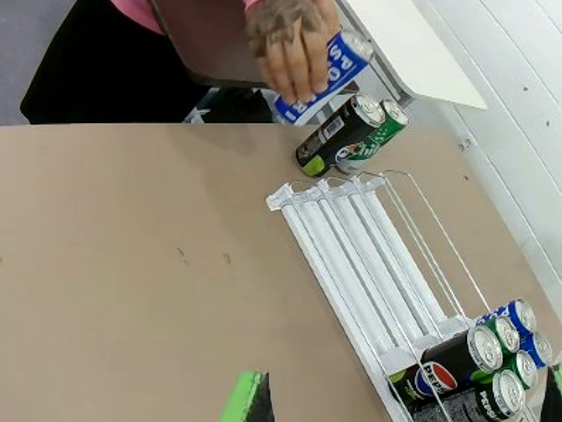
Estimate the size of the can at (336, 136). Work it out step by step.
True size: about 13.9 cm
Opposite edges: (301, 168), (375, 102)
Size in pixels = sqrt((375 - 301)^2 + (168 - 102)^2) = 99 px
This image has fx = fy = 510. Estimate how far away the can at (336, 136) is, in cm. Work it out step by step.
Distance from the camera = focal length * true size / size in pixels = 510 * 13.9 / 99 = 71.6 cm
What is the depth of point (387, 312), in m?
0.68
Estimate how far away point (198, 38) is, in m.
0.71
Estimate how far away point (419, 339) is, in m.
0.70
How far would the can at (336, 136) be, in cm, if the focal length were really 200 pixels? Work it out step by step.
Distance from the camera = focal length * true size / size in pixels = 200 * 13.9 / 99 = 28.1 cm
